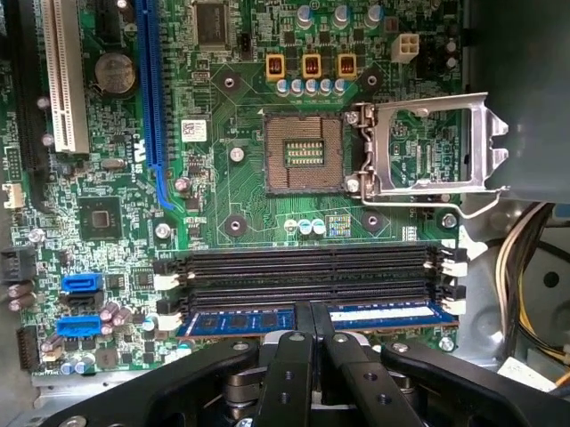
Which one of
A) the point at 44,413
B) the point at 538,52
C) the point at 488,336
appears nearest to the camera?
the point at 538,52

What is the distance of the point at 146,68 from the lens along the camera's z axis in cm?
17.2

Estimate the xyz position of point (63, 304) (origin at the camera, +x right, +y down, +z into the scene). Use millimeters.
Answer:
(-121, 47, 190)

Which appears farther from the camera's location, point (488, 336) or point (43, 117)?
point (488, 336)

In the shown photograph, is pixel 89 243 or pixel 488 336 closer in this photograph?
pixel 89 243

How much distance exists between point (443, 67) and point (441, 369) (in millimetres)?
158

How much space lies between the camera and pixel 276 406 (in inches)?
3.04

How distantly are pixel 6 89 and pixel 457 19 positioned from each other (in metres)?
0.237

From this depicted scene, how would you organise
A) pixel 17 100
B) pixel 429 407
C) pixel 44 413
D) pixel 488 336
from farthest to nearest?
pixel 488 336, pixel 44 413, pixel 17 100, pixel 429 407

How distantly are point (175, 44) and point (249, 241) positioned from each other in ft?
0.359

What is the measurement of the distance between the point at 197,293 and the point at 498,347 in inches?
7.38

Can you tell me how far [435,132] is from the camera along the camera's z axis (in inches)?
7.52

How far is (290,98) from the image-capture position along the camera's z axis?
185mm

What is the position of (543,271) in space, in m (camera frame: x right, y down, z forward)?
(0.158, 0.033, 0.213)

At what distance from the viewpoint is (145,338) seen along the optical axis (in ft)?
0.642

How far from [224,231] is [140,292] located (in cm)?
5.8

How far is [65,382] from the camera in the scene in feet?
0.676

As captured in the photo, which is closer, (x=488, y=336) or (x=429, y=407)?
(x=429, y=407)

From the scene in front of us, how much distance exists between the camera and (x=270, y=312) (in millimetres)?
183

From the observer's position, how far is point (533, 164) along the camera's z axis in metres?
0.151

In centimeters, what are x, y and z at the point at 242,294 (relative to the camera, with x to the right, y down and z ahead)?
(-2.3, 4.2, 19.0)

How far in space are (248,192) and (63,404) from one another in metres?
0.164

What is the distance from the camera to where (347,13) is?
17.7 centimetres
